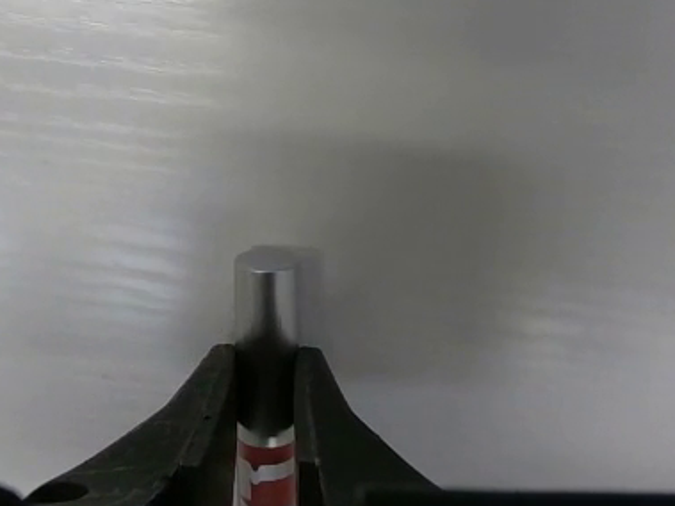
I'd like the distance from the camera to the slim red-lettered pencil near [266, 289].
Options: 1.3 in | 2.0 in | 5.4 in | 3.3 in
5.4 in
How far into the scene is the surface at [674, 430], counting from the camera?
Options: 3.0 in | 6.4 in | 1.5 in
6.4 in
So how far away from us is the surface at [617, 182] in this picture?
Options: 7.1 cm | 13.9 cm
13.9 cm
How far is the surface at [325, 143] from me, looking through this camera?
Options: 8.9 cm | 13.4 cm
13.4 cm
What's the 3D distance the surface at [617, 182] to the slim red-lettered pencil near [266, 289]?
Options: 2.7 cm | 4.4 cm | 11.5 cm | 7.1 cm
7.1 cm
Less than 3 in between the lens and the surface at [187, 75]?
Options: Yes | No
No
